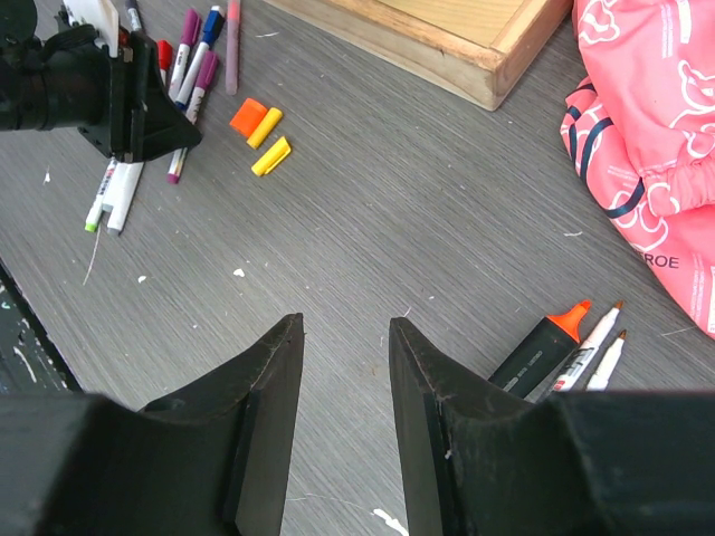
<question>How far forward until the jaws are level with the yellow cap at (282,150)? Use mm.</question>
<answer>Something like 254 mm.</answer>
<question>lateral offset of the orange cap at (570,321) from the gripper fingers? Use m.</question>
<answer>Close to 0.150 m right.</answer>
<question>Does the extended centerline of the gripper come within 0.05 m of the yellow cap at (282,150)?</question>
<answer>No</answer>
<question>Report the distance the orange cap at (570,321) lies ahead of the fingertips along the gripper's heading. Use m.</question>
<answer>Approximately 0.082 m.</answer>
